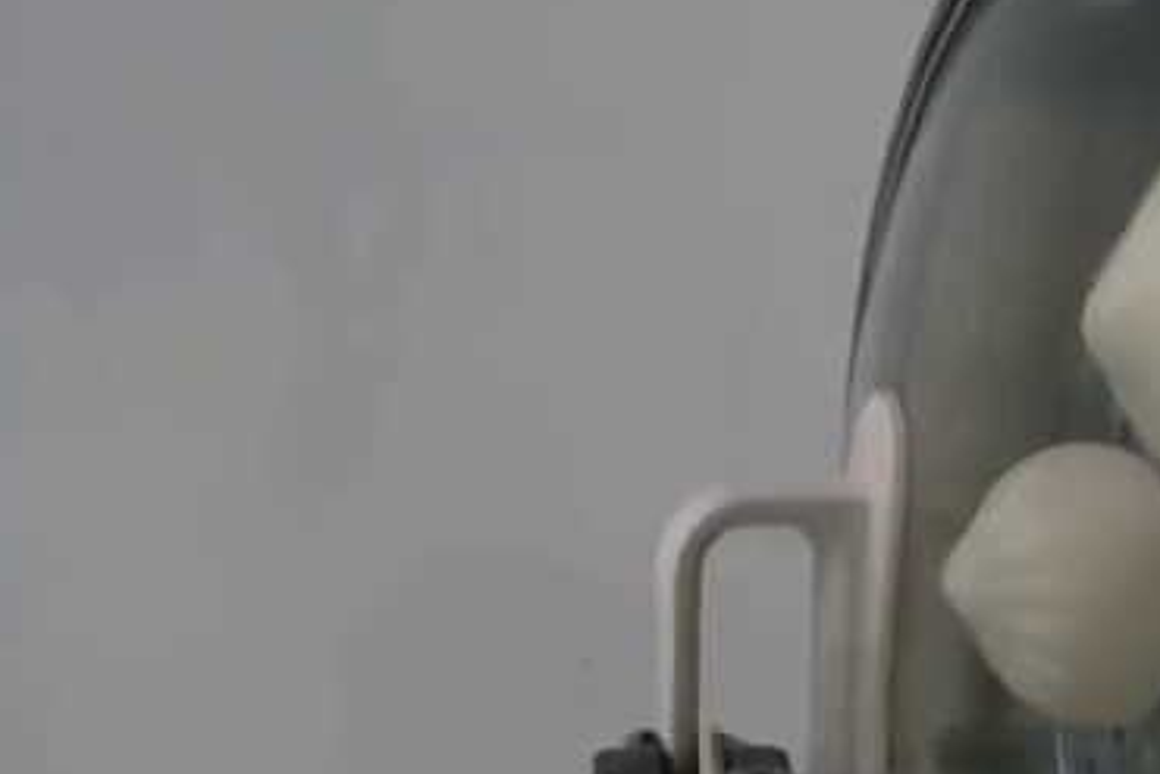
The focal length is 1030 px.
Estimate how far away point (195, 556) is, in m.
0.546
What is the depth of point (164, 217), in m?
0.527
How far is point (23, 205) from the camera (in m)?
0.529
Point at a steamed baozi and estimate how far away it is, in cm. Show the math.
Position in the image: (1067, 568)
Opposite edges: (1013, 471), (1156, 703)
Apparent span = sqrt((1156 - 1013)^2 + (703 - 471)^2) = 273 px
Real span ≈ 7.1 cm
Depth = focal length * real span / apparent span = 1030 * 7.1 / 273 = 26.8 cm
